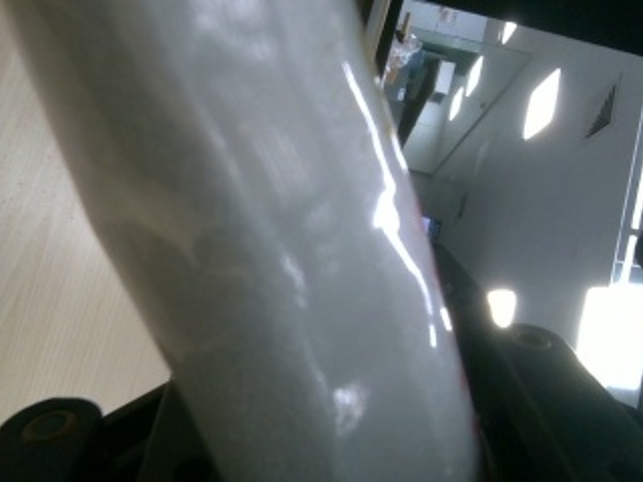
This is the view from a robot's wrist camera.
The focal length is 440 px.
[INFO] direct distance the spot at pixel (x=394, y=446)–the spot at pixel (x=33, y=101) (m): 0.259
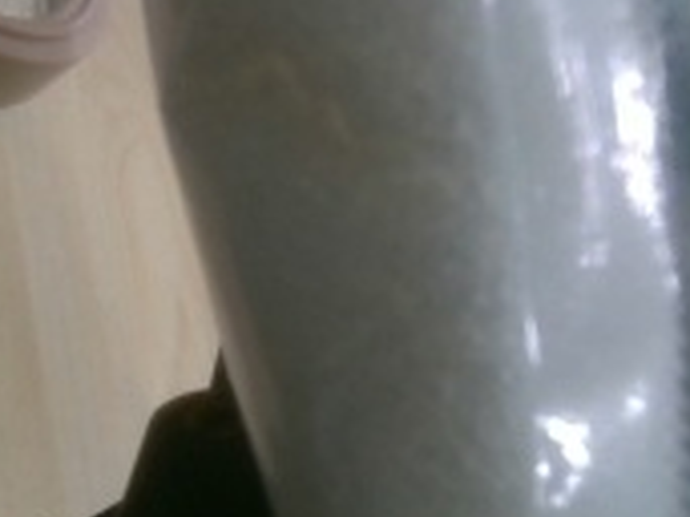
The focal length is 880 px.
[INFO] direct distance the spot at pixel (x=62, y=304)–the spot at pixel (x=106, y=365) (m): 0.023
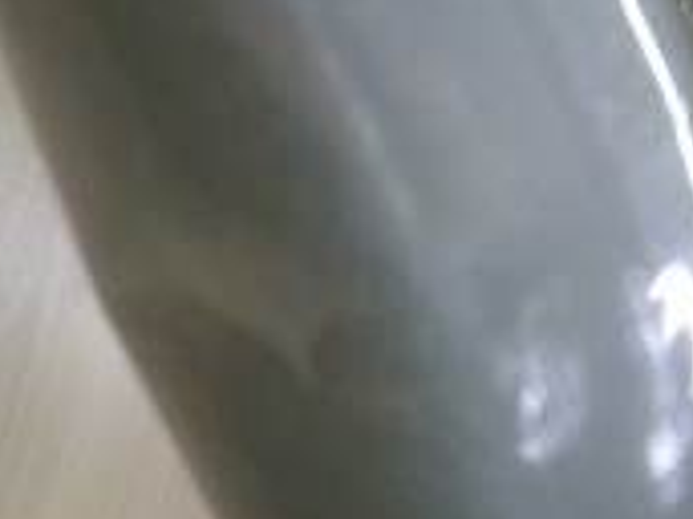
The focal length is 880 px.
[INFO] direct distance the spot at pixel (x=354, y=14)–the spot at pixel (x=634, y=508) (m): 0.036
